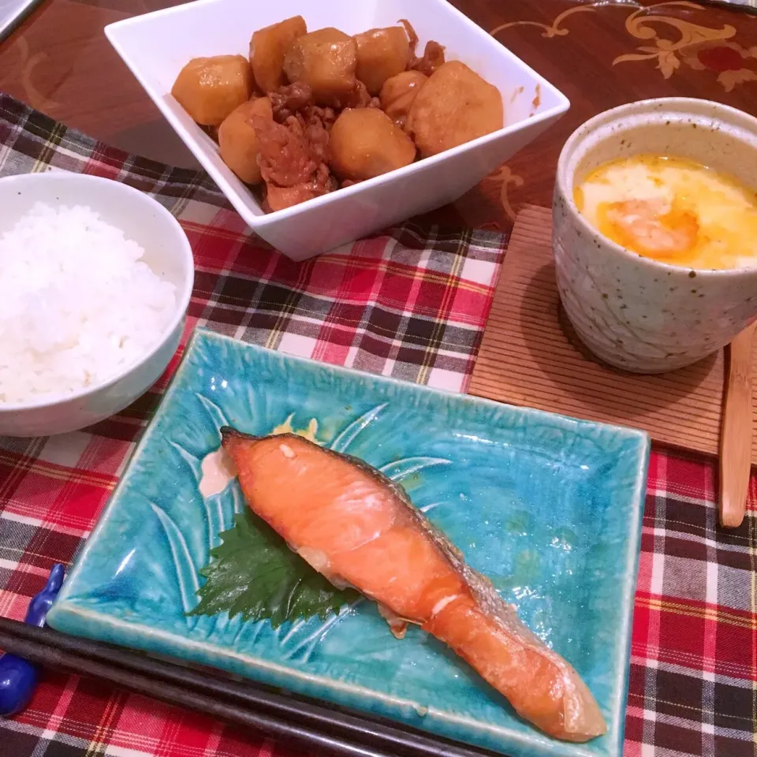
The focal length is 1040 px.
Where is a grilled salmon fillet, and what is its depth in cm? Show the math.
Pixel: (408, 572)
Opposite edges: (225, 426), (603, 732)
Size in pixels = √((603 − 225)² + (732 − 426)²) = 486 px
Physical size ≈ 16.7 cm
Depth = focal length × physical size / size in pixels = 1040 × 16.7 / 486 = 35.7 cm
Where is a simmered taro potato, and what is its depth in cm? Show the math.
Pixel: (453, 110)
Opposite edges: (412, 135), (493, 86)
Size in pixels = √((493 − 412)² + (135 − 86)²) = 95 px
Physical size ≈ 4.2 cm
Depth = focal length × physical size / size in pixels = 1040 × 4.2 / 95 = 46.0 cm
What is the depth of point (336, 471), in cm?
37.6
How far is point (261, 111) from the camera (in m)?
0.448
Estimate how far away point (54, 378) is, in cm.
39.5
